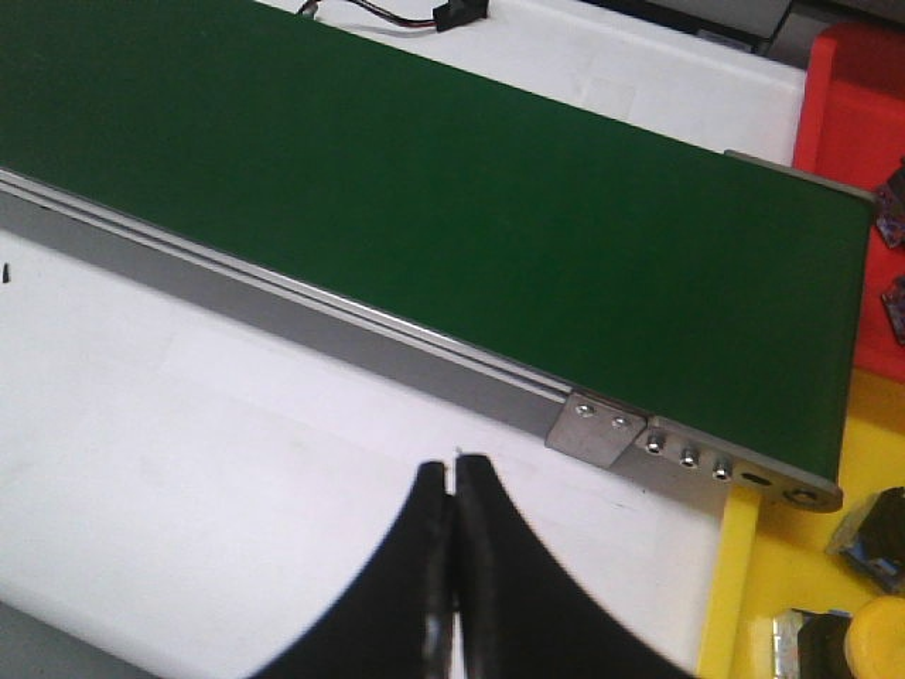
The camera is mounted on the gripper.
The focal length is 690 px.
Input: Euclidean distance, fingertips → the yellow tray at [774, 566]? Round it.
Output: Roughly 27 centimeters.
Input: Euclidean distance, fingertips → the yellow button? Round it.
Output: Roughly 21 centimeters.
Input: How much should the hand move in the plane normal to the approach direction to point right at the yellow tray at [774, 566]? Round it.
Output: 15 centimeters to the right, 15 centimeters down.
